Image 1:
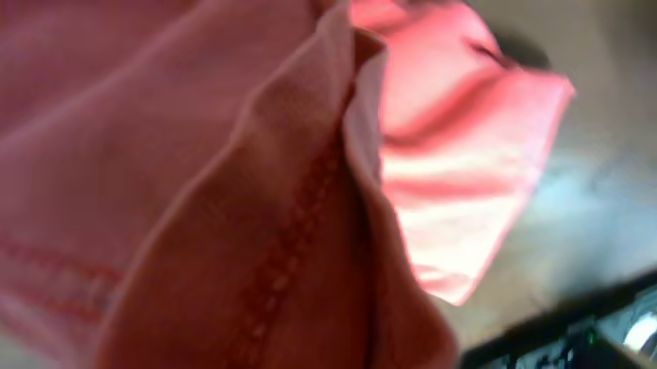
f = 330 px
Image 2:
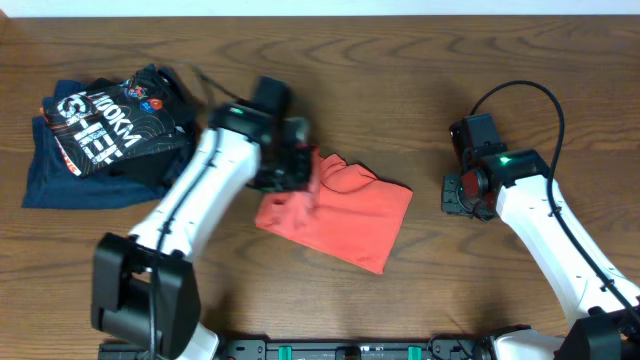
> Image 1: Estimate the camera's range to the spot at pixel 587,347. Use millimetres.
About 375 millimetres
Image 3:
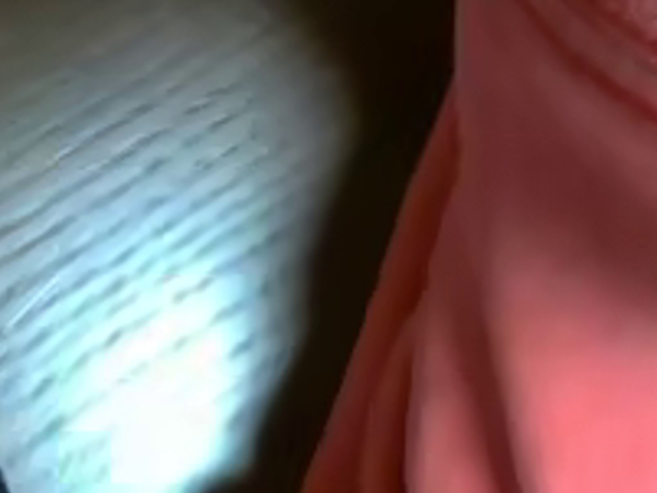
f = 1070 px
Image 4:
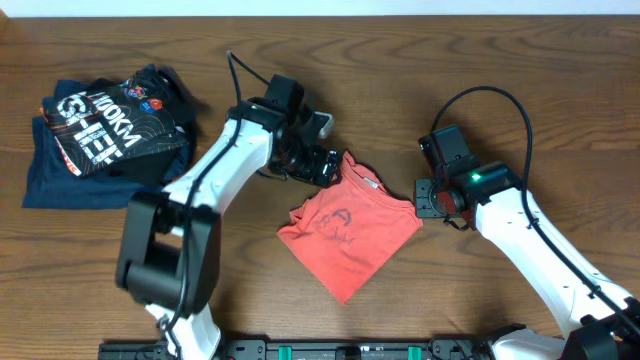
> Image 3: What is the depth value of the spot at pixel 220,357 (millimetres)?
About 153 millimetres
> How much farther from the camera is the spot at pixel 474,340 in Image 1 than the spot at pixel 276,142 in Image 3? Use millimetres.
211 millimetres
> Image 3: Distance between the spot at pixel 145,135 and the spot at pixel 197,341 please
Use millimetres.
About 30 millimetres
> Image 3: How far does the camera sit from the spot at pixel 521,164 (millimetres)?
About 120 millimetres
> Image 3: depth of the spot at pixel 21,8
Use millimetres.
About 130 millimetres
